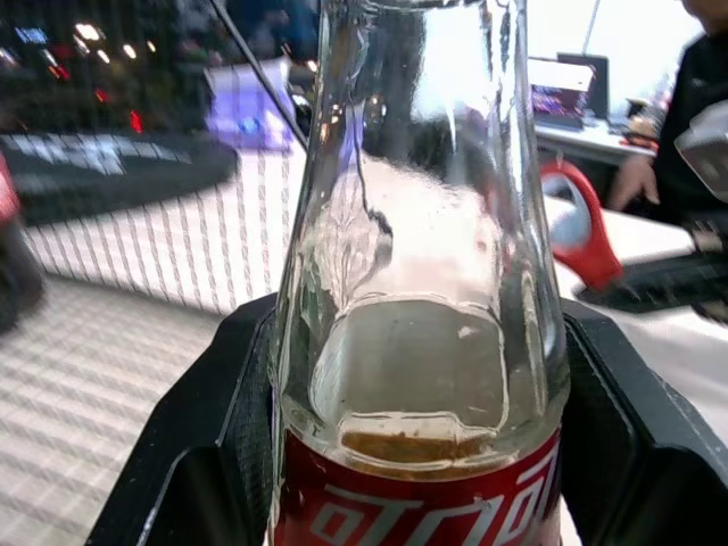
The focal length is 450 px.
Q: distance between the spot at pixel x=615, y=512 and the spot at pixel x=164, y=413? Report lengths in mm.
~65 millimetres
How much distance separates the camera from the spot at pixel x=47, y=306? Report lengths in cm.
~26.0 centimetres
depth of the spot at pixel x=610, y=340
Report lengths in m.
~0.071 metres
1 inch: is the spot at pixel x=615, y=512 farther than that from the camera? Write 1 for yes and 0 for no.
1
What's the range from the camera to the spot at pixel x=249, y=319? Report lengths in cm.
~7.5 centimetres
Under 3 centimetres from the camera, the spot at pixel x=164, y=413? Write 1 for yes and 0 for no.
0
